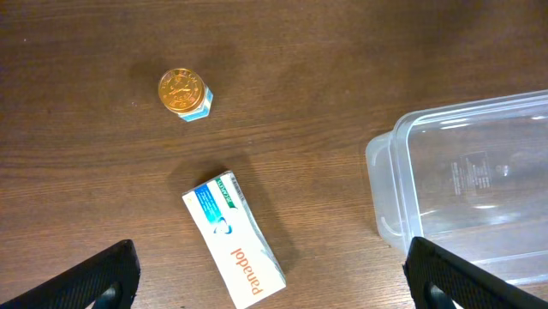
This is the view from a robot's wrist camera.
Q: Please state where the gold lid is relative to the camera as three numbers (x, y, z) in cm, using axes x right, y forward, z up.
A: (-8.1, 24.3, 5.8)
